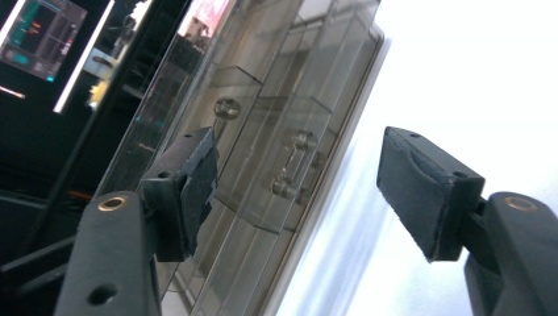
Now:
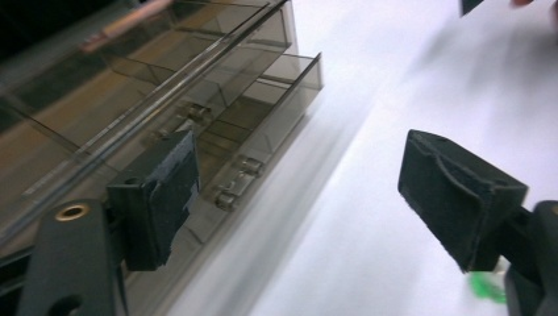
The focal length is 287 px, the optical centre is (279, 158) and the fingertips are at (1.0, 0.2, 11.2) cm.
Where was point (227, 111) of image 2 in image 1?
[265, 85]
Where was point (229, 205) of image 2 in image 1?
[283, 191]
